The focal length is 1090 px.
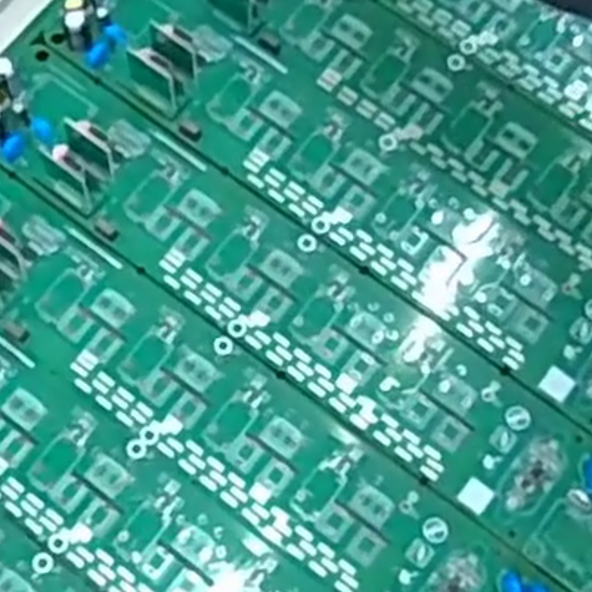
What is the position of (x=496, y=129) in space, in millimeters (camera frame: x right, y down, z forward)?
(73, -61, 417)

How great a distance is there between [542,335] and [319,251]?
8.2cm

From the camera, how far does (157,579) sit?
0.349 meters

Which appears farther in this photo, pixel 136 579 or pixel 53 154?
pixel 53 154

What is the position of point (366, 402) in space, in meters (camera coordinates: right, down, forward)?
(0.024, 0.036, 0.376)

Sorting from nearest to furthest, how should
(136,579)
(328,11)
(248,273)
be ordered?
(136,579) → (248,273) → (328,11)

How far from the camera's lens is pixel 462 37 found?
0.428 metres

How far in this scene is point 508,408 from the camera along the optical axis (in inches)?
14.92

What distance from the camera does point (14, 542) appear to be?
349mm

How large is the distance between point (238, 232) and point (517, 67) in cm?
12.5

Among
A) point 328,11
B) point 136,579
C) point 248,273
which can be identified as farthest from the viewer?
point 328,11

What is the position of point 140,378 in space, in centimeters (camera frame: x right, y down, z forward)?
(-5.3, 2.8, 37.2)

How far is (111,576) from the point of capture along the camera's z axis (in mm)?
349

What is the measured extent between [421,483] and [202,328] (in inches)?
3.59

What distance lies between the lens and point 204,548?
354 millimetres

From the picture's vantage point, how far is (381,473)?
368 mm

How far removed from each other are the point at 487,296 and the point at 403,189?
49 mm

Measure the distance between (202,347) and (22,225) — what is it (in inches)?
3.11

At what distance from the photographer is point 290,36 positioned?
1.394ft

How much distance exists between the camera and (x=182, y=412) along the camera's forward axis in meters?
0.370

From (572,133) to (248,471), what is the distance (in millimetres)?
175

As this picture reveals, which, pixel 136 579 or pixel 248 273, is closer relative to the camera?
pixel 136 579

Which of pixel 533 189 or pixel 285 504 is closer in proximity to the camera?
pixel 285 504
